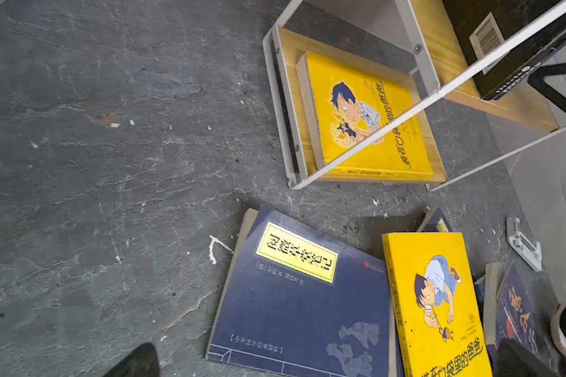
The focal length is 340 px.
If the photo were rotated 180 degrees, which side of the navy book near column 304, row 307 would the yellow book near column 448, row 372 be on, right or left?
left
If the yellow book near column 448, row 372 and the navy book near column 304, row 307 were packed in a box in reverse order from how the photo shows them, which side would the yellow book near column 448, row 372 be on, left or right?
left
